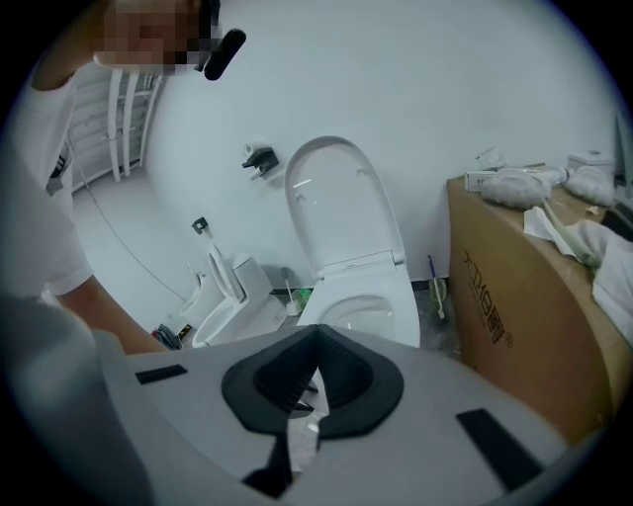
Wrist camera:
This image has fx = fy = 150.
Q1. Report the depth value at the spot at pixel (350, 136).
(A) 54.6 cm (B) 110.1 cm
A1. A

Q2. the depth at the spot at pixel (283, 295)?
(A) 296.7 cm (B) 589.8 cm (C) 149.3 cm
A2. C

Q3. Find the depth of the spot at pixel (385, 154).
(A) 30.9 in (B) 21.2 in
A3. B

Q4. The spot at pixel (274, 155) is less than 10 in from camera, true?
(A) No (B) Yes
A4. A

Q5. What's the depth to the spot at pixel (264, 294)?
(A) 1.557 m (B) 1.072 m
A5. B

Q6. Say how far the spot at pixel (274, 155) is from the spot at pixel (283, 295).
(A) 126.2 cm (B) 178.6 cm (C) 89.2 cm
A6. A

